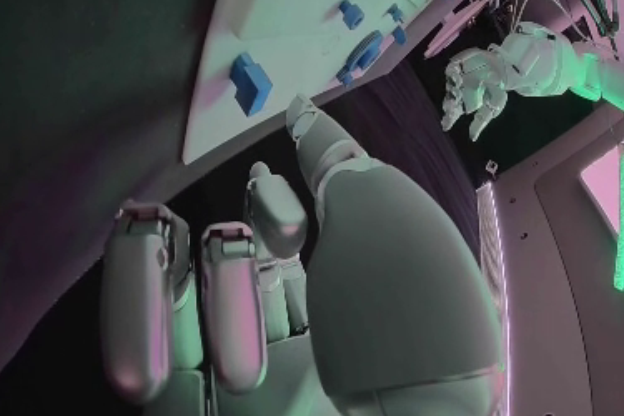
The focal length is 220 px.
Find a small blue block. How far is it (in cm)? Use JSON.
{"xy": [250, 79], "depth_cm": 11.9}
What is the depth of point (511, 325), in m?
1.28
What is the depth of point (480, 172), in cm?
264.5
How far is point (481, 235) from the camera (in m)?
2.16
